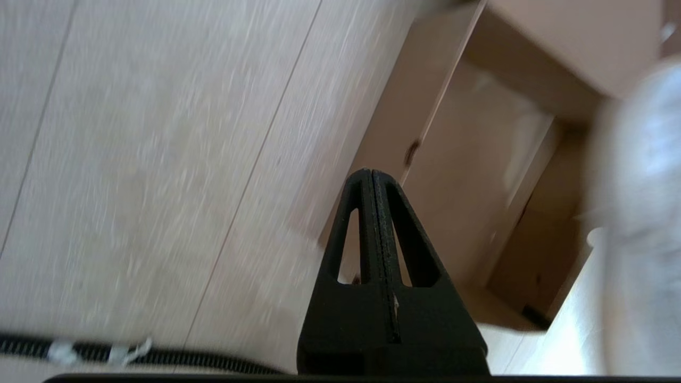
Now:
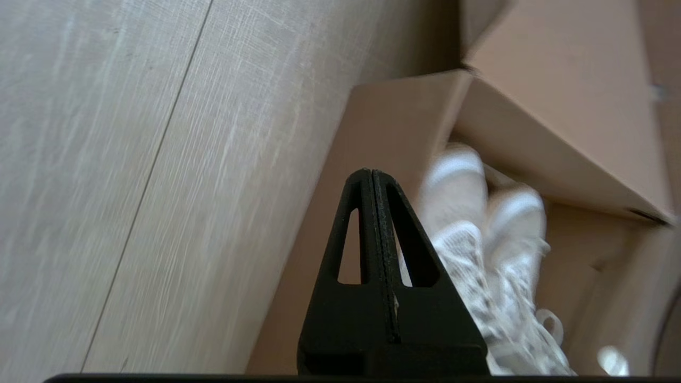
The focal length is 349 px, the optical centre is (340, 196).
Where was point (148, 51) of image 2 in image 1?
out of view
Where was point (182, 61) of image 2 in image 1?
out of view
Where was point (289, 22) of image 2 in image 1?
out of view
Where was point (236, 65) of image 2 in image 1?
out of view
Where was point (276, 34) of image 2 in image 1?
out of view
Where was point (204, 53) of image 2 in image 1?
out of view
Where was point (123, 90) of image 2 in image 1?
out of view
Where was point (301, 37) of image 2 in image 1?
out of view
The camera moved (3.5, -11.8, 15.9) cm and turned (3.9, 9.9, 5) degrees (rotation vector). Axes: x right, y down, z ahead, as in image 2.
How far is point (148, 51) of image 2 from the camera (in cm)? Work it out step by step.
Same point in image 1: out of view, so can't triangulate
Estimated depth ≈ 22.5 cm
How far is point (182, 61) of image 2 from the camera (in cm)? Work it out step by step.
Same point in image 1: out of view, so can't triangulate
Estimated depth ≈ 23.5 cm
